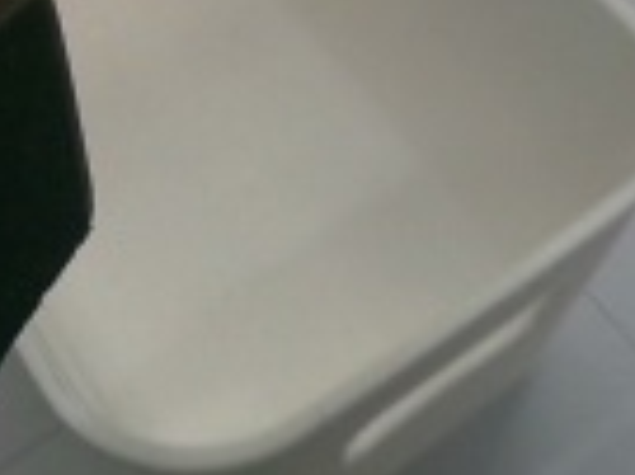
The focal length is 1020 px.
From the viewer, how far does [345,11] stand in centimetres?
24.3

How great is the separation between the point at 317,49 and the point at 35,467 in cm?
11.3

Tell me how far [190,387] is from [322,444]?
0.304 ft

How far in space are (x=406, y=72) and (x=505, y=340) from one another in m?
0.079

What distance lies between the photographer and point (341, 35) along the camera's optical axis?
9.94 inches

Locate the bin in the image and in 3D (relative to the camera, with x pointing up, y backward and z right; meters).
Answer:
(562,49), at (0.032, -0.170, 0.042)

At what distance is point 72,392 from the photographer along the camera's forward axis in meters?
0.127

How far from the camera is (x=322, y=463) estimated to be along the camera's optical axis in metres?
0.148

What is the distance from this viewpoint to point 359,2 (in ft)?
0.765

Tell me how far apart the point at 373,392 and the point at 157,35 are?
0.519ft

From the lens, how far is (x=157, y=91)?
257mm

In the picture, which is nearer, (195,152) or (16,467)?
(16,467)

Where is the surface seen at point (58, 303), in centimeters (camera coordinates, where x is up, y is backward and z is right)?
(-1.3, -23.4, -5.3)

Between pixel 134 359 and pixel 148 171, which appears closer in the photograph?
pixel 134 359

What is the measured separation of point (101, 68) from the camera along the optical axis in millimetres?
261

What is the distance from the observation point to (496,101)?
0.199 m

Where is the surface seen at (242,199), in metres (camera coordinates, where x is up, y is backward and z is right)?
(0.009, -0.244, -0.016)

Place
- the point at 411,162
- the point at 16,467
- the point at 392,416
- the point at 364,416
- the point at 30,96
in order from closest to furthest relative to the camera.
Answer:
the point at 30,96 → the point at 364,416 → the point at 392,416 → the point at 16,467 → the point at 411,162
